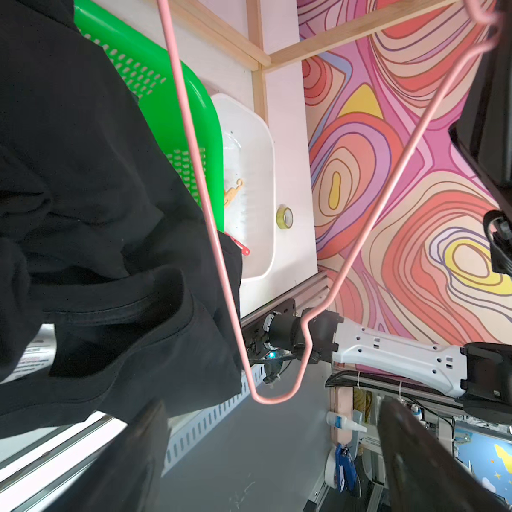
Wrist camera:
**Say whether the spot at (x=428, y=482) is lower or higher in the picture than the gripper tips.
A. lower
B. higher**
A

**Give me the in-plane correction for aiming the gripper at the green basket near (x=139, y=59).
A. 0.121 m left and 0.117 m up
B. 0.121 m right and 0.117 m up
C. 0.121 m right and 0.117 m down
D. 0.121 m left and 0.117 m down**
A

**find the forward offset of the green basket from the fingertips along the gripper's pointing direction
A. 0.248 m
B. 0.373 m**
A

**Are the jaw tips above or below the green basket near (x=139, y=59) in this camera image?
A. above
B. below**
B

